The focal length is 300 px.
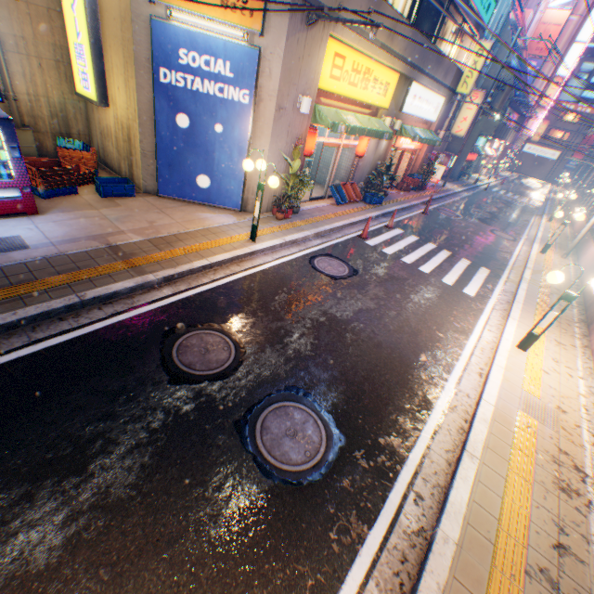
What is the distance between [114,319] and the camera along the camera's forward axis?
5352mm

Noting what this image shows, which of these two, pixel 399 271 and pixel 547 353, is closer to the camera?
pixel 547 353

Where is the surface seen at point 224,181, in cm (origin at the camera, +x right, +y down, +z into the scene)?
(-233, -369, 948)

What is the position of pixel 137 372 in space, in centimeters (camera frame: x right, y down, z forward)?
(-246, 117, 459)

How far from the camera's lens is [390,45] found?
11.2m

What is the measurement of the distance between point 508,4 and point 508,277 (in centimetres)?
2430

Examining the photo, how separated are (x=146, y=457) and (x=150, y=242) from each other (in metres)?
5.25

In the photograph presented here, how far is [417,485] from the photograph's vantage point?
4.12m

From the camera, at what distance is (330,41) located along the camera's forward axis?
357 inches

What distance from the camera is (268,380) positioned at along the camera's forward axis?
16.5 feet

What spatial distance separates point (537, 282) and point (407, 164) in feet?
39.3

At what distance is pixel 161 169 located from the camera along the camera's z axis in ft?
30.0

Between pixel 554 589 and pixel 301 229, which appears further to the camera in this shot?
pixel 301 229

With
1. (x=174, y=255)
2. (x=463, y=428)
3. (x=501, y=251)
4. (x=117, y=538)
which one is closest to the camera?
(x=117, y=538)

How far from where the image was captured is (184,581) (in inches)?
113

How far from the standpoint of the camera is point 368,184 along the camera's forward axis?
15156mm

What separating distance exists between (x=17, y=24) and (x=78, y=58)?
1.44 meters

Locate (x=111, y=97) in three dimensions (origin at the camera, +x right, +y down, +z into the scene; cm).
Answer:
(-564, -606, 905)

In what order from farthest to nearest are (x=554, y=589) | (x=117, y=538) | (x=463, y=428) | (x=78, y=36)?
1. (x=78, y=36)
2. (x=463, y=428)
3. (x=554, y=589)
4. (x=117, y=538)

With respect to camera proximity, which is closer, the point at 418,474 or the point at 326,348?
the point at 418,474

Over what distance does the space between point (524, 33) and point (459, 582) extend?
5395 cm

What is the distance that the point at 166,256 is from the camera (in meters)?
6.99

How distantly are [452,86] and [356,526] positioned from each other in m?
22.2
